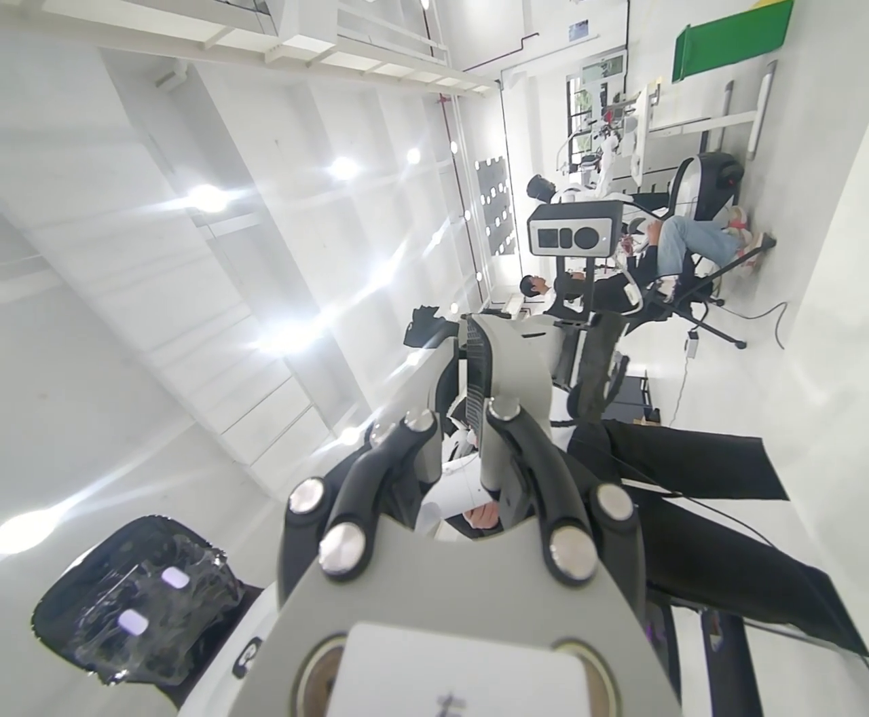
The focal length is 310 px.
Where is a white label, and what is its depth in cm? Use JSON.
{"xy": [394, 671], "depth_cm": 4.4}
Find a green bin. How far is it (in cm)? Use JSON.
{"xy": [752, 33], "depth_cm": 161.7}
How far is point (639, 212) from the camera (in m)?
2.535
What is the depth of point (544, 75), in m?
5.104
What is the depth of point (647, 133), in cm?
207.1
